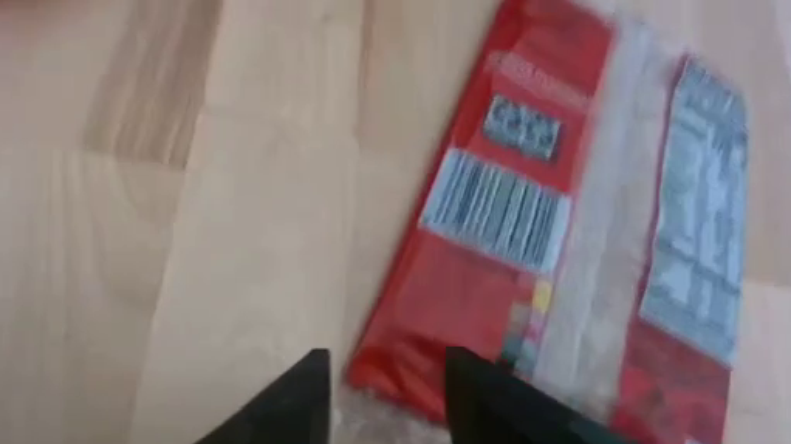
### What forward advance puts the fingertips level with the popcorn bag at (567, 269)?
About 4.4 cm along the axis.

### Estimate how far the popcorn bag sits to the left or right of the gripper tips.
Roughly 5.7 cm to the right for the popcorn bag.

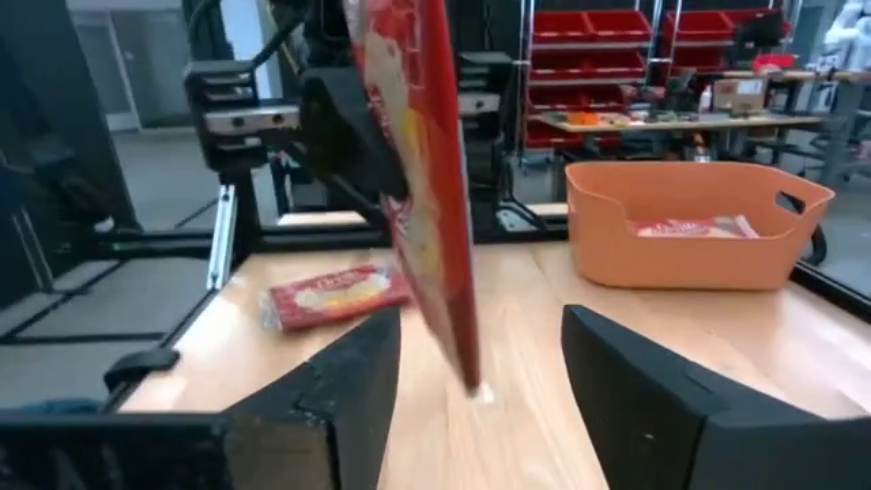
### What forward advance puts the fingertips level with the red packet at (334, 297)?
About 34.5 cm along the axis.

### Estimate how far the red packet at (334, 297) sits to the left or right of the gripper tips.
Roughly 12.8 cm to the left for the red packet at (334, 297).

